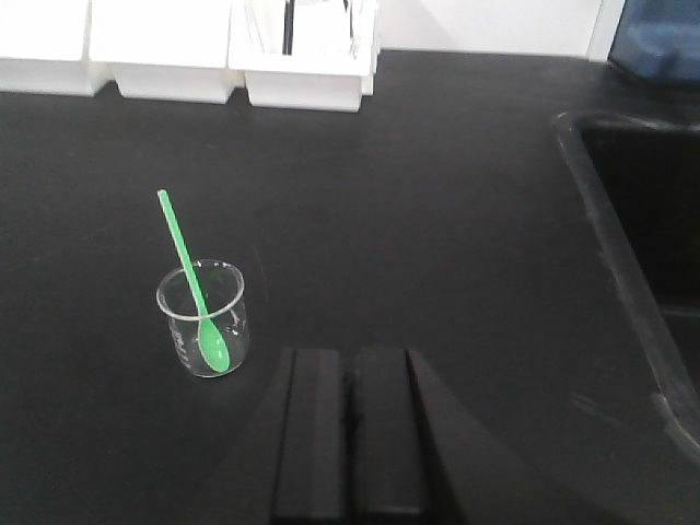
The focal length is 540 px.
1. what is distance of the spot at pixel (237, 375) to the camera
Roughly 34.2 centimeters from the viewpoint.
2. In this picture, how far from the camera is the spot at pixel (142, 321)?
Roughly 37.9 centimeters.
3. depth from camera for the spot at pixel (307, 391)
About 9.8 centimeters.
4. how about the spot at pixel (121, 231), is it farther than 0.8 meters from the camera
nope
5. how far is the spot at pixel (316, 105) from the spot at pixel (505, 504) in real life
Approximately 59.9 centimeters.
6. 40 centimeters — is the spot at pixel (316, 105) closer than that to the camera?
nope
